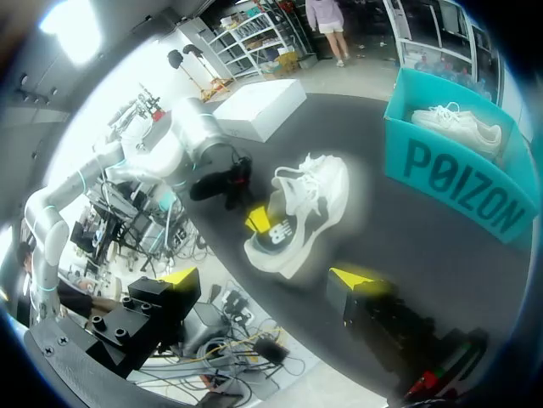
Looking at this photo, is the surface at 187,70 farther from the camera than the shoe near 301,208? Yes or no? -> Yes.
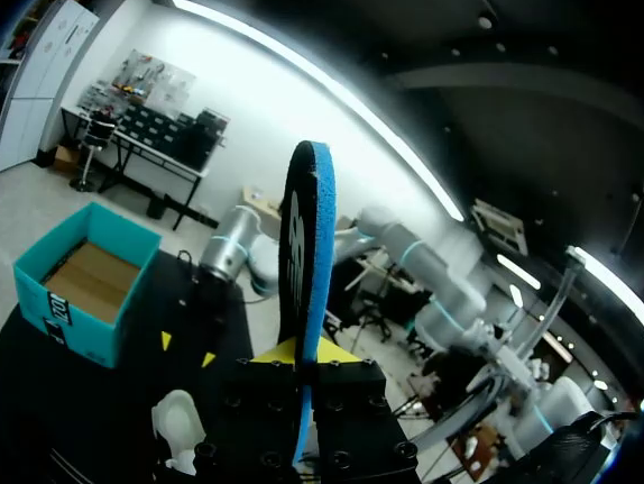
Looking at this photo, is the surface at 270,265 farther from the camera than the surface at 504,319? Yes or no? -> No.
